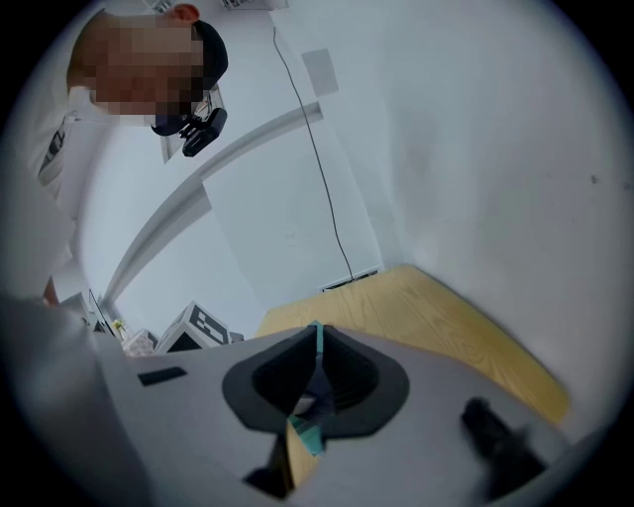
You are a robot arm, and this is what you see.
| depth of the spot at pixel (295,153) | 58.6 cm |
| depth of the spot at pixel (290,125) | 55.0 cm |
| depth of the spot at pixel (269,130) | 54.9 cm |
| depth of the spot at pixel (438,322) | 26.3 cm |
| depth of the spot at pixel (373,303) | 41.9 cm |
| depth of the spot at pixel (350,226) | 66.4 cm |
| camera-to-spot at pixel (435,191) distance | 29.4 cm |
